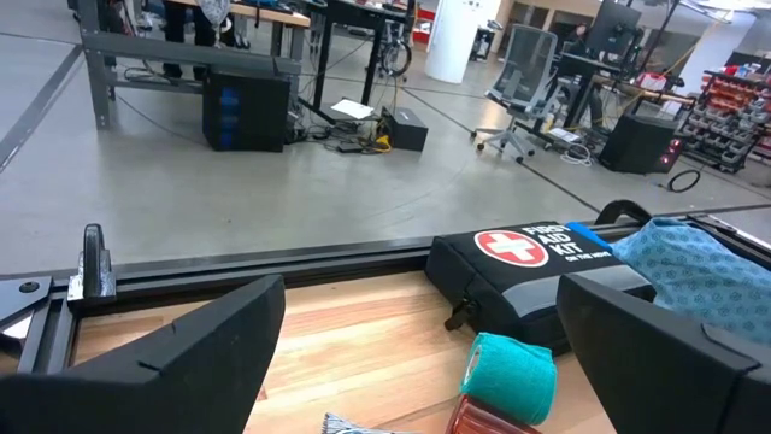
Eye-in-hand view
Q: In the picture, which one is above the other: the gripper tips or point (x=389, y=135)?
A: point (x=389, y=135)
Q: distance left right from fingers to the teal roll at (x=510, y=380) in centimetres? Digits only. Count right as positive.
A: 6.8
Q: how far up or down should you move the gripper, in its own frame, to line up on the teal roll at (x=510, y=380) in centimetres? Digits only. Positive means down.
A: 12.7
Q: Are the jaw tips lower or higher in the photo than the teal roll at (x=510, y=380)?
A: higher
